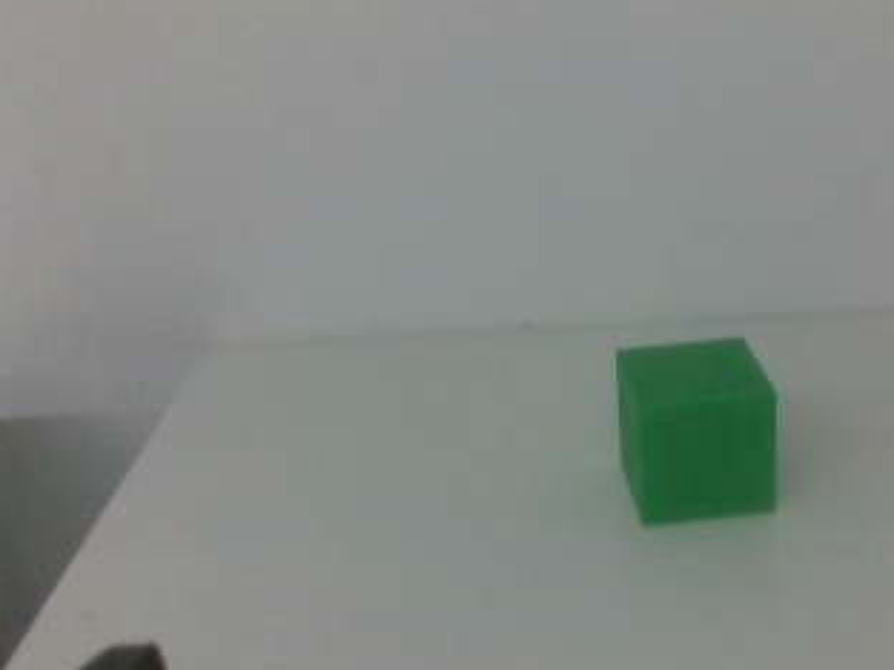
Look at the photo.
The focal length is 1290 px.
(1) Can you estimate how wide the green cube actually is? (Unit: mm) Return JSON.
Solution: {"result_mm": 55}
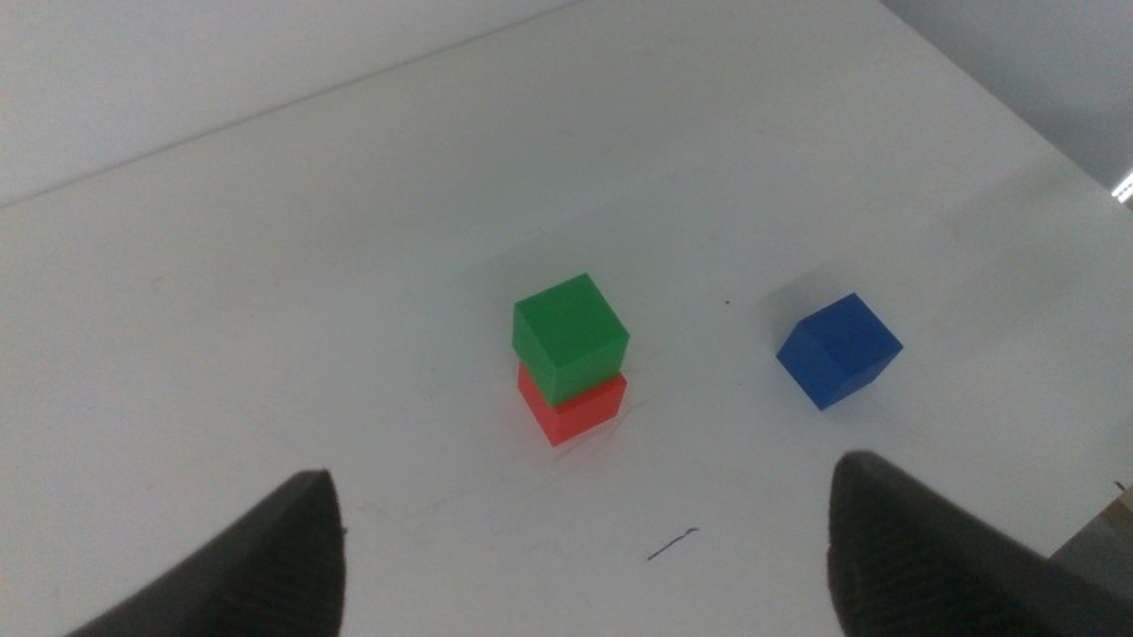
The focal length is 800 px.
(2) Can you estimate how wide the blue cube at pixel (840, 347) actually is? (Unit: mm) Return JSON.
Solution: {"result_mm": 67}
